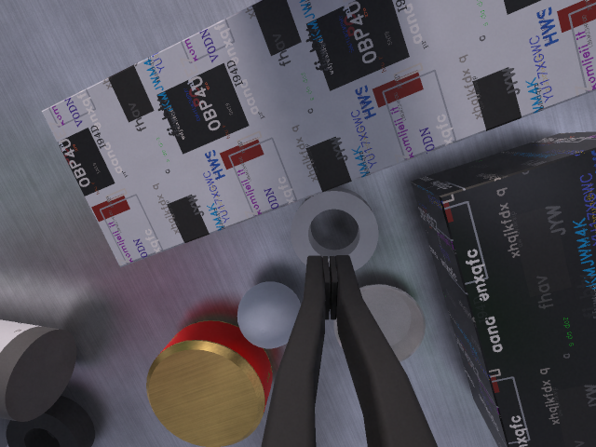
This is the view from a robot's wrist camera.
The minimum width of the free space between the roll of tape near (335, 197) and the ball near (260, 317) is 2.0 centimeters.
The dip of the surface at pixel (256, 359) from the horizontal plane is 90°.
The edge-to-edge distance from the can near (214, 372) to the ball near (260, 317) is 1.1 centimeters.
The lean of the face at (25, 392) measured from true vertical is 0°.
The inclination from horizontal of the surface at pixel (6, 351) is 59°.
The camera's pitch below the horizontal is 75°.
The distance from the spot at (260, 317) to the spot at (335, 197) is 8.5 centimeters.
